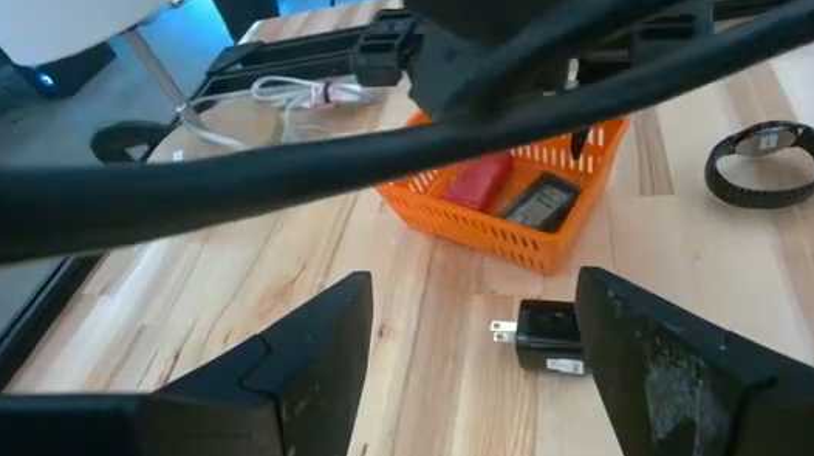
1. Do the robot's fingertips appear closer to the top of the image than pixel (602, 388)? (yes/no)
yes
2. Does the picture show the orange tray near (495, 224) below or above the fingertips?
above
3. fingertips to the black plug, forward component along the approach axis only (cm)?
12.5 centimeters
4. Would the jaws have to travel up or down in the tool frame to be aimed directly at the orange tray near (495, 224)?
down
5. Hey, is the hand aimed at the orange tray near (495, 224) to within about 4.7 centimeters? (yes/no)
no
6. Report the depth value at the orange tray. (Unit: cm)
29.5 centimeters
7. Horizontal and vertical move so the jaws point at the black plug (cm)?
right: 4.8 centimeters; down: 9.9 centimeters
